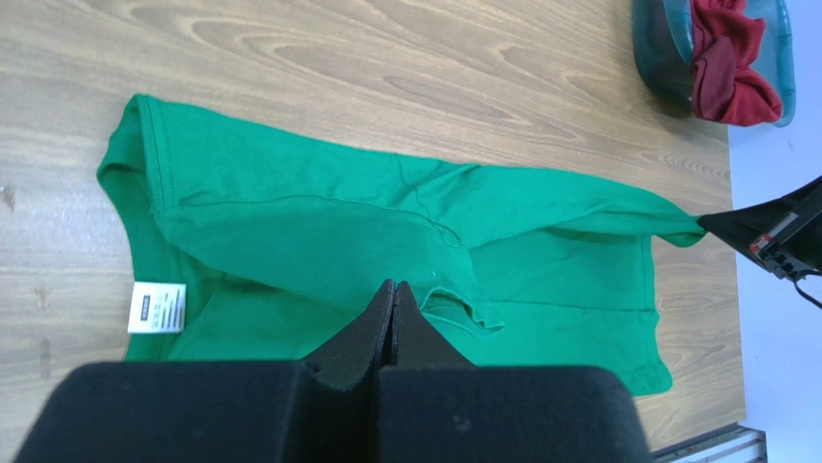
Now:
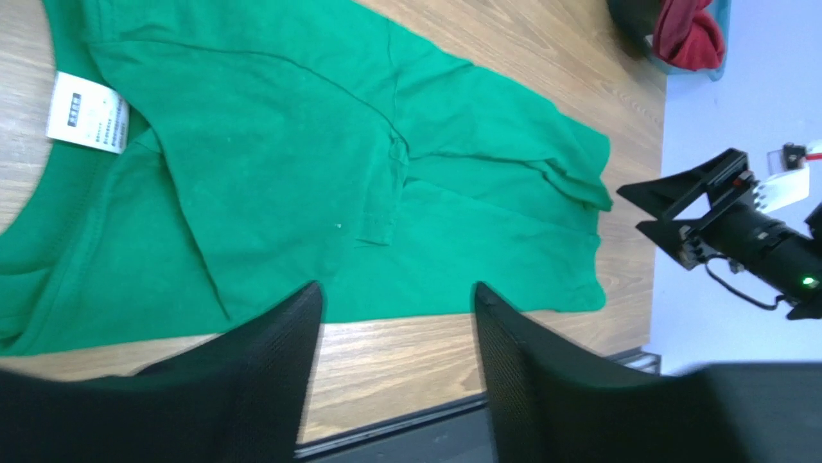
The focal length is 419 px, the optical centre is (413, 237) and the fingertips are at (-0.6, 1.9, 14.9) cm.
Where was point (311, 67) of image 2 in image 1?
[338, 197]
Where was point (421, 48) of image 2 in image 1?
[432, 167]
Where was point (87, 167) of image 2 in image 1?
[155, 346]
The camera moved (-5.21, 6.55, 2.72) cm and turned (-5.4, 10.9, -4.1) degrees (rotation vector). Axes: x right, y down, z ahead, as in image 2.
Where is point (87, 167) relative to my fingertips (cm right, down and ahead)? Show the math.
In image 1: (155, 346)
Lens distortion: small
Corrected for the turn = (155, 346) rotated by (5.4, -10.9, 4.1) degrees = (29, 294)
Parallax in y = 294 - 167 = 127 px
Pixels from centre = 294 - 237 = 57 px
Depth = (focal length * move down - pixels from centre * move ahead) / parallax = (419 * 6.55 - 57 * 2.72) / 127 = (2744.45 - 155.04) / 127 = 2589.41 / 127 = 20.4 cm
Right of the camera: about -16.1 cm
Down from the camera: about -3.4 cm
Offset = (right, down, depth) - fingertips = (-16.1, -3.4, 20.4) - (-0.6, 1.9, 14.9) = (-15.5, -5.3, 5.5) cm
Between the fingers? no
